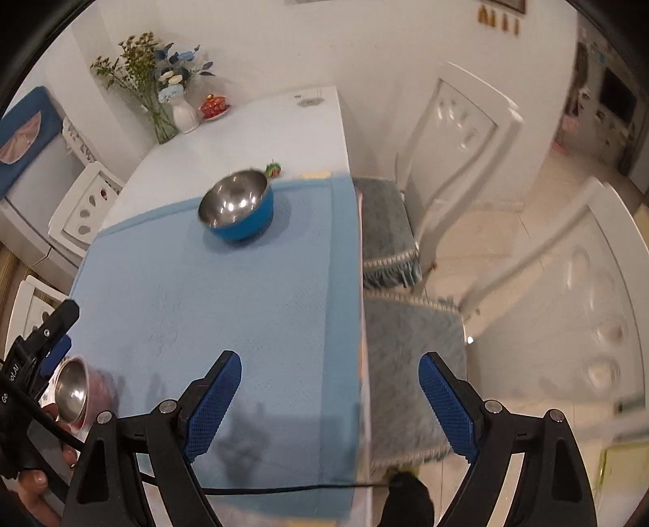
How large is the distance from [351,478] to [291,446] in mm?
71

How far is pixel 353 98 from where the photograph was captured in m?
0.731

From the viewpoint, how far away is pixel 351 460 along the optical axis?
205mm

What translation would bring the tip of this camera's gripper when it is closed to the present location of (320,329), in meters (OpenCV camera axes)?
(-0.008, 0.009, 0.140)

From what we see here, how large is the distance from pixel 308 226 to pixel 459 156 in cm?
37.3

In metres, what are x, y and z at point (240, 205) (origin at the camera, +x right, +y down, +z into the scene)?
(-0.134, -0.128, 0.361)

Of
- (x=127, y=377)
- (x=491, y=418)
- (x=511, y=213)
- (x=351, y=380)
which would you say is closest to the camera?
(x=491, y=418)

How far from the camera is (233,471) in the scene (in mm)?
208

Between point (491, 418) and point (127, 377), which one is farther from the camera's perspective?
point (127, 377)

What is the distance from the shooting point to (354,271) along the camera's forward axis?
294mm

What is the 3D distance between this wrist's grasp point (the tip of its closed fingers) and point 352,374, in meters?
0.125

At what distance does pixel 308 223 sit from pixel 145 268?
1.023 ft

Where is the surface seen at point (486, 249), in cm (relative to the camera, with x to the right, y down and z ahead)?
(76.5, -18.0, 101.8)

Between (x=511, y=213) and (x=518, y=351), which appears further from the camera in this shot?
(x=511, y=213)

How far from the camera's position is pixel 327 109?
0.568 meters

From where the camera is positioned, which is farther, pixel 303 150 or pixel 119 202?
pixel 119 202

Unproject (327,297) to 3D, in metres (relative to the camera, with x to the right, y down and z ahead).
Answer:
(0.001, 0.012, 0.285)

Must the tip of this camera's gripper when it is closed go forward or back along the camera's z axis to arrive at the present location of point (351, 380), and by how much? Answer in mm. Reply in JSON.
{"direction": "forward", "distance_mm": 108}

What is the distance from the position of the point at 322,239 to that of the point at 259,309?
0.396 feet

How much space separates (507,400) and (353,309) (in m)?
0.367

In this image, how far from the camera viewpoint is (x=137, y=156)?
0.678m

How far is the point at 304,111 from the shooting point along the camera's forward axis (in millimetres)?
581

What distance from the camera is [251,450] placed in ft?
0.718

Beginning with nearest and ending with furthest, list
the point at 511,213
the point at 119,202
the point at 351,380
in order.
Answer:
the point at 351,380 → the point at 119,202 → the point at 511,213

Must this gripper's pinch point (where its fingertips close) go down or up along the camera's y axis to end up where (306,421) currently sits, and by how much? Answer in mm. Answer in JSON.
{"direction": "down", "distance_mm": 100}

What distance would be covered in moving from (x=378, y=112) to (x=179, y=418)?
1.042m

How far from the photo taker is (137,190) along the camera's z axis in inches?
22.27
